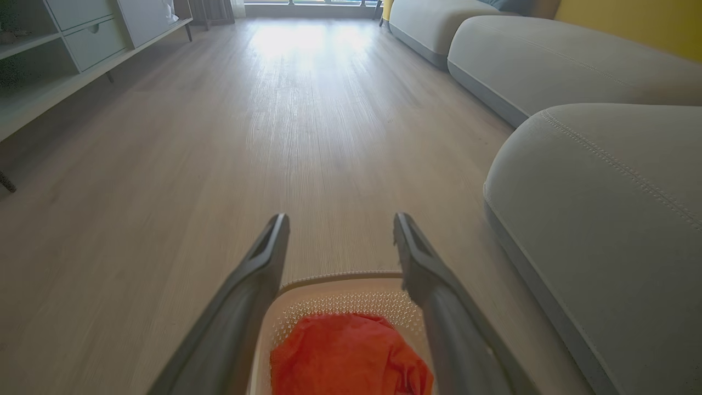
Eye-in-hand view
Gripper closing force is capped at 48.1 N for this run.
**is point (x=196, y=260) further away than 20 in from cam
True or false?**
true

**Work out how far point (x=148, y=91) is from the camera's viewpoint.**
50.9 in

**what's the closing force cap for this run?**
48.1 N

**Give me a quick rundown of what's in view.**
The camera looks down a bright living room with a wood-look floor, a light grey sofa along the right and a low cabinet on the left. Two grey gripper fingers reach in from the bottom, over a tan basket with a red-orange cloth in it. Light comes in from the far end of the room.

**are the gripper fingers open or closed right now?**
They're open, with a clear gap between the tips.

**what depth is the clothing located at (x=351, y=357) at**
15.7 in

**camera to point (x=383, y=336) distance pls**
16.6 in

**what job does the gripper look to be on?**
Handling cloth in a basket

